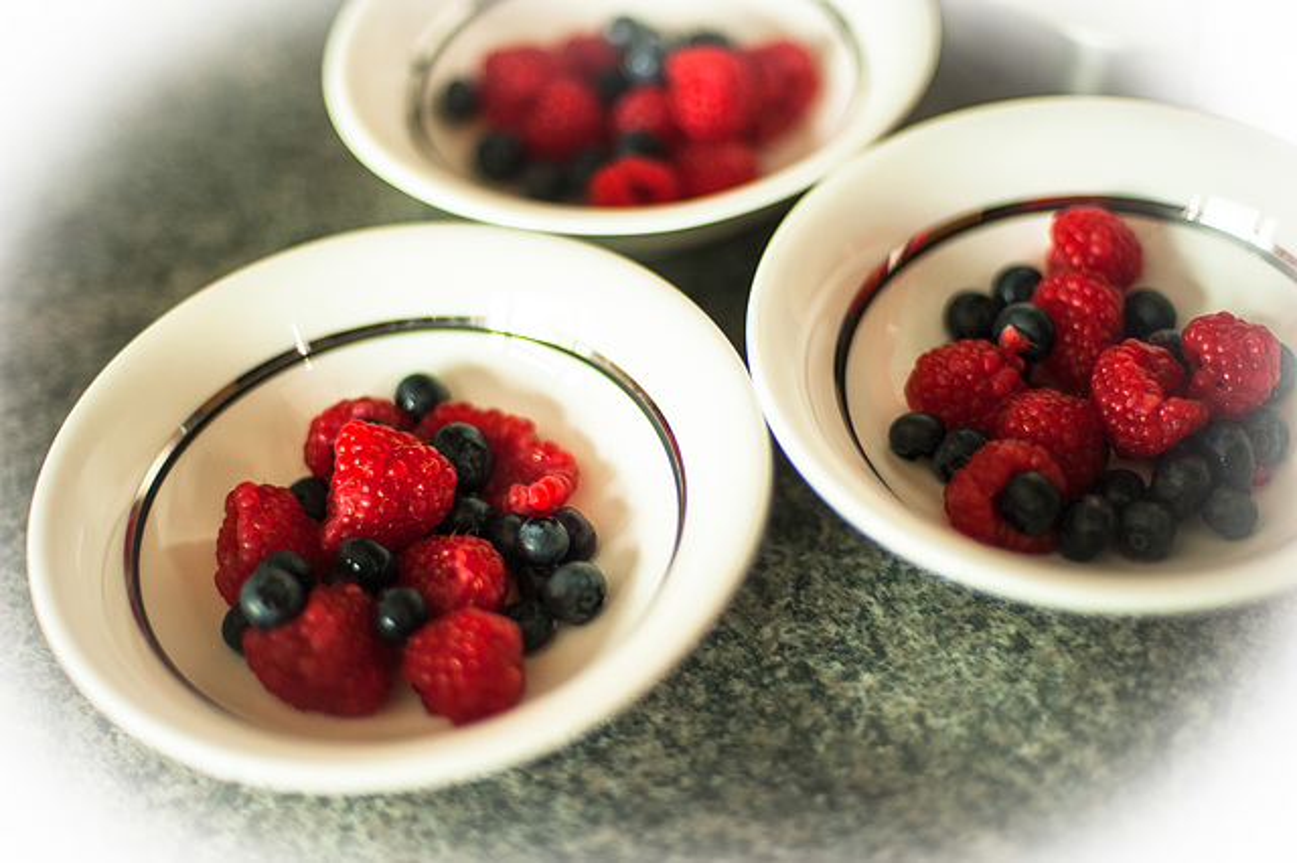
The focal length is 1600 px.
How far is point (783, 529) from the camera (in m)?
0.324
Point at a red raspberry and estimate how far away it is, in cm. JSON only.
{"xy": [513, 458], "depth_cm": 32.5}
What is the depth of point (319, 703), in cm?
28.7
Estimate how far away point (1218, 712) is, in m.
0.293
